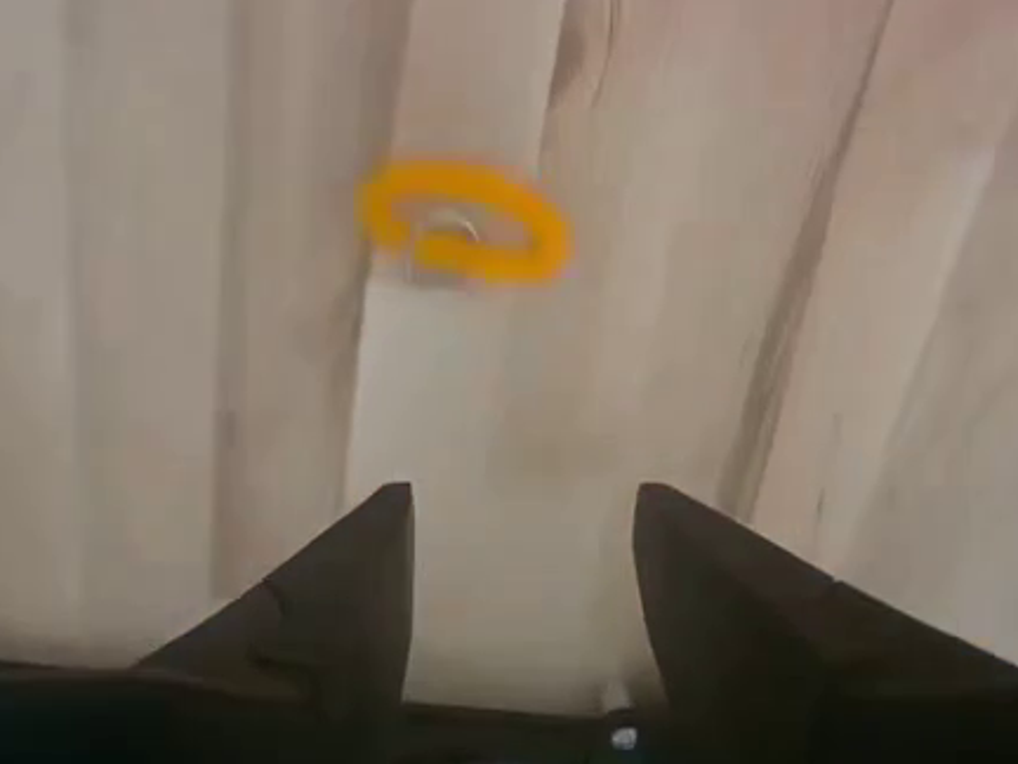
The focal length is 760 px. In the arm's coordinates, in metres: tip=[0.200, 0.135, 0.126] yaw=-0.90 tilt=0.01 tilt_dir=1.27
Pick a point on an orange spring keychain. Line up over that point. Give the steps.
Orange spring keychain: pixel (465, 225)
Where the gripper would land: (495, 285)
Gap right in the picture ~ -0.010 m
Gap up in the picture ~ 0.021 m
Picture right, in the arm's axes = (cos(yaw), sin(yaw)) = (cos(-0.90), sin(-0.90)) = (0.622, -0.783)
Picture up, in the arm's axes = (-sin(yaw), cos(yaw)) = (0.783, 0.622)
Move = gap right * picture right + gap up * picture up = -0.010 * (0.622, -0.783) + 0.021 * (0.783, 0.622) = (0.010, 0.021) m
Target = tip + move = (0.200, 0.135) + (0.010, 0.021) = (0.210, 0.156) m
Distance to move = sqrt(0.010**2 + 0.021**2) = 0.023 m
Lined up before moving (within 0.02 m)? 0.023 >= 0.02, so no
